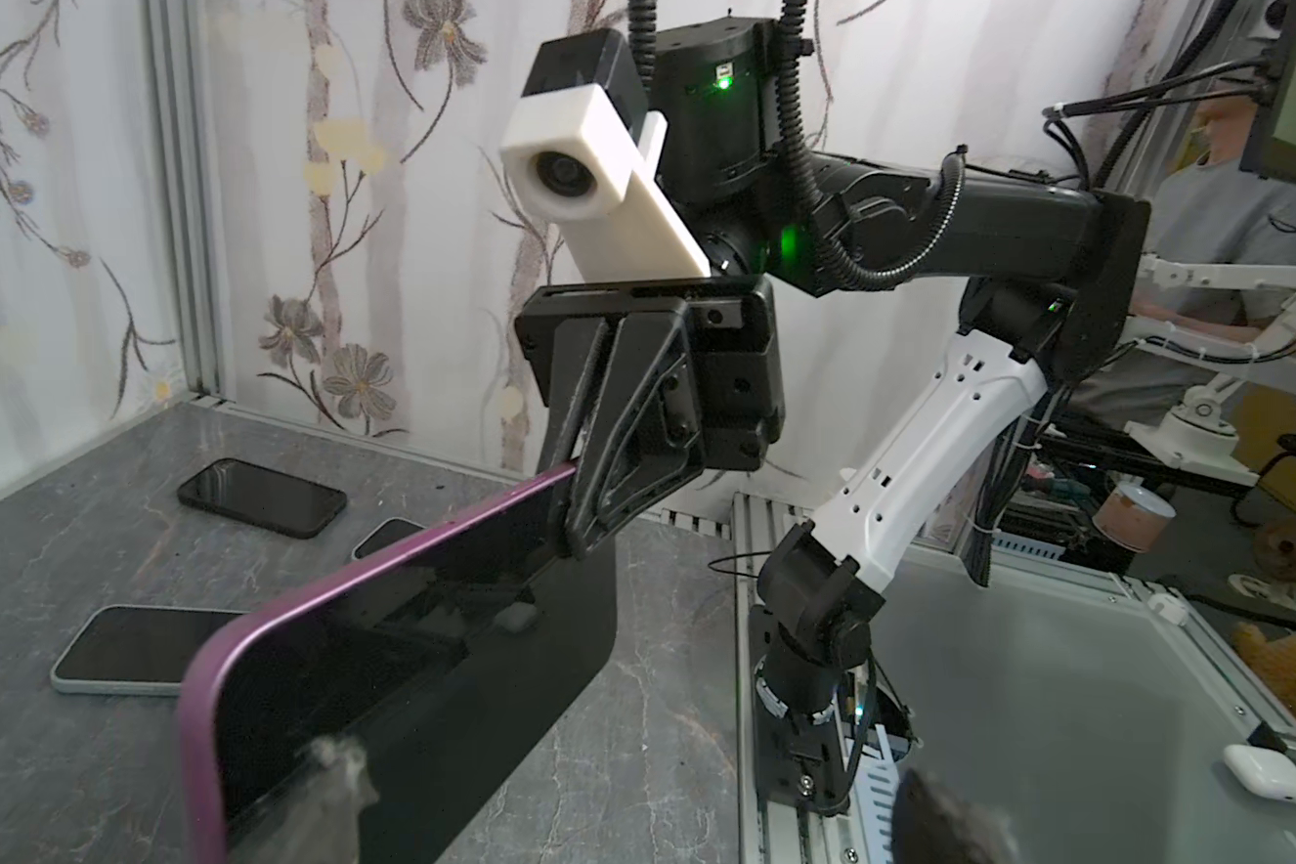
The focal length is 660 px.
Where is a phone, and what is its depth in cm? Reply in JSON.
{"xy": [240, 490], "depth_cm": 67.3}
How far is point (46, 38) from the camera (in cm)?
62.9
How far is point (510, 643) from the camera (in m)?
0.174
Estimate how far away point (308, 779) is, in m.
0.086
